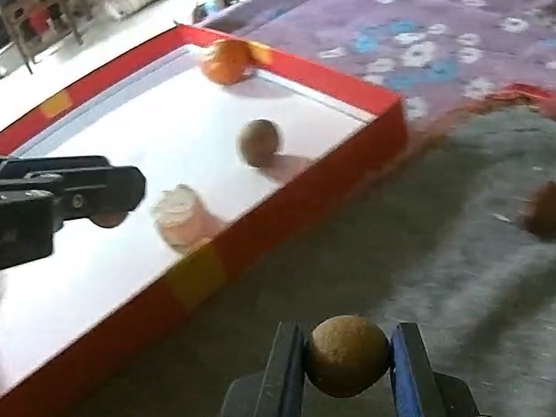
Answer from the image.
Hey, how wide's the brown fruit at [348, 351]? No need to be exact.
2 cm
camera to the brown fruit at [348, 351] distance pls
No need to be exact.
11 cm
